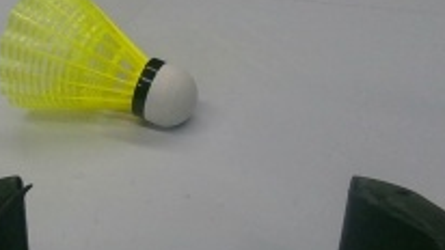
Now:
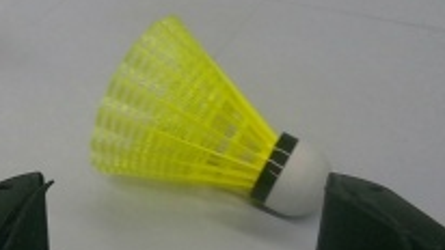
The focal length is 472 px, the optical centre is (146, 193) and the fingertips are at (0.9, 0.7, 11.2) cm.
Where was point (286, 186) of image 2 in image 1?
[156, 98]
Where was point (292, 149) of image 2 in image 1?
[159, 68]
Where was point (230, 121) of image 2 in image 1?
[109, 48]
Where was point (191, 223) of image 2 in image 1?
[88, 141]
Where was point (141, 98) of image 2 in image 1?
[35, 29]
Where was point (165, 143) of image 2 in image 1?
[57, 66]
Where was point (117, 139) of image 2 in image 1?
[19, 65]
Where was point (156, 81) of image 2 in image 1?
[47, 16]
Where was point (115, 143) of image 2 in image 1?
[17, 69]
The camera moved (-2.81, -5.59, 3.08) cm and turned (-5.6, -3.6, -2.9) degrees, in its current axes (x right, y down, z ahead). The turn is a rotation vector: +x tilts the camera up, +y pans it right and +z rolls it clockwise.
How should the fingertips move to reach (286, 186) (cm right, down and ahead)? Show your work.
Same point in image 1: (156, 98)
Lens distortion: small
Without the rotation = (156, 98) rotated by (5.6, 3.6, 2.9) degrees = (193, 50)
Shift in y = 50 − 186 = -136 px
Pixels from centre = 50 − 193 = -143 px
Depth = (focal length × move down − pixels from centre × move ahead) ÷ shift = (472 × (-5.59) − (-143) × 3.08) ÷ (-136) = (-2638.48 − (-440.44)) ÷ (-136) = -2198.04 ÷ (-136) = 16.2 cm
Right of the camera = (x − centre x) × depth ÷ focal length = (286 − 146) × 16.2 ÷ 472 = 4.8 cm
Down from the camera = (y − centre y) × depth ÷ focal length = (186 − 193) × 16.2 ÷ 472 = -0.2 cm
From the fingertips = (right, down, depth) − fingertips = (4.8, -0.2, 16.2) − (0.9, 0.7, 11.2) = (3.9, -0.9, 5.0) cm
Would closing now pinch that exact spot? no
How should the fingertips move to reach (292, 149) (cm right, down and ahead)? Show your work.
Same point in image 1: (159, 68)
Lens distortion: small
Without the rotation = (159, 68) rotated by (5.6, 3.6, 2.9) degrees = (197, 18)
Shift in y = 18 − 149 = -131 px
Pixels from centre = 18 − 193 = -175 px
Depth = (focal length × move down − pixels from centre × move ahead) ÷ shift = (472 × (-5.59) − (-175) × 3.08) ÷ (-131) = (-2638.48 − (-539)) ÷ (-131) = -2099.48 ÷ (-131) = 16.0 cm
Right of the camera = (x − centre x) × depth ÷ focal length = (292 − 146) × 16.0 ÷ 472 = 4.9 cm
Down from the camera = (y − centre y) × depth ÷ focal length = (149 − 193) × 16.0 ÷ 472 = -1.5 cm
From the fingertips = (right, down, depth) − fingertips = (4.9, -1.5, 16.0) − (0.9, 0.7, 11.2) = (4.0, -2.2, 4.8) cm
Would closing now pinch that exact spot? no
